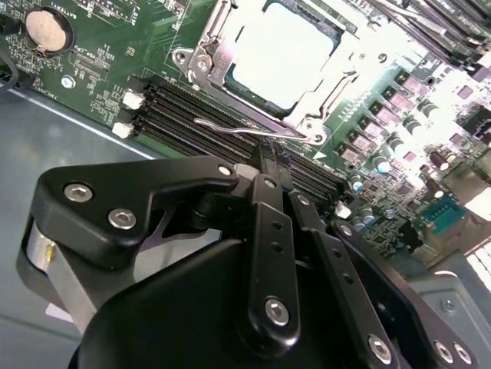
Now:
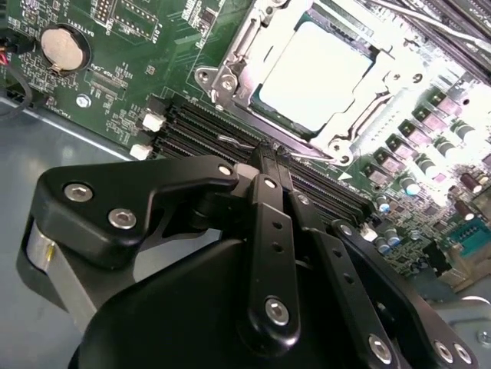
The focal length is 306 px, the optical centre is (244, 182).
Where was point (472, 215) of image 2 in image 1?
[441, 193]
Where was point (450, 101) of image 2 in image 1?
[414, 81]
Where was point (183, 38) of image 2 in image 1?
[160, 20]
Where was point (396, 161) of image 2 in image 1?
[366, 140]
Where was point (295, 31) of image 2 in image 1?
[263, 11]
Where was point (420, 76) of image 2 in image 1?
[384, 56]
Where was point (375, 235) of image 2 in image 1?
[349, 212]
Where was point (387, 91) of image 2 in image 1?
[354, 70]
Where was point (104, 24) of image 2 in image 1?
[86, 6]
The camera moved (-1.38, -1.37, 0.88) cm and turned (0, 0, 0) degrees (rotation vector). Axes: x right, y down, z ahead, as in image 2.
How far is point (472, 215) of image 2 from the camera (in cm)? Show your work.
Match in image 1: (441, 193)
Lens distortion: small
Corrected for the turn = (441, 193) rotated by (0, 0, 0) degrees = (441, 193)
Disparity in x = 441 - 472 = -31 px
Pixels from centre = 441 - 244 = 197 px
Depth = (focal length · move right - pixels from centre · move ahead) / disparity = (306 · (-1.38) - 197 · 0.88) / (-31) = (-422.28 - 173.36) / (-31) = -595.64 / (-31) = 19.2 cm
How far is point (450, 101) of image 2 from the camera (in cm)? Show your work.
Match in image 1: (414, 81)
Lens distortion: small
Corrected for the turn = (414, 81) rotated by (0, 0, 0) degrees = (414, 81)
Disparity in x = 414 - 450 = -36 px
Pixels from centre = 414 - 244 = 170 px
Depth = (focal length · move right - pixels from centre · move ahead) / disparity = (306 · (-1.38) - 170 · 0.88) / (-36) = (-422.28 - 149.6) / (-36) = -571.88 / (-36) = 15.9 cm
